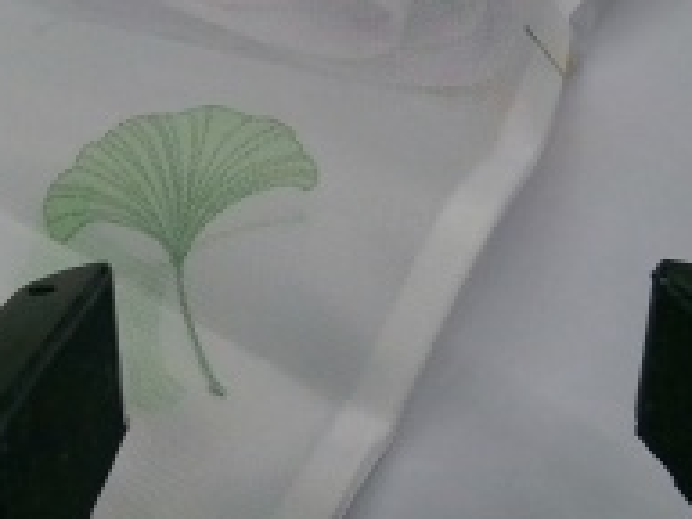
In this image, the depth of point (657, 506) is roughly fifteen centimetres.
Point (437, 463) appears at a camera distance of fifteen centimetres.
Along the camera's viewing axis, point (200, 297) is sixteen centimetres out.
Measured in 3D, the distance from point (225, 257) to point (261, 336) is two centimetres.
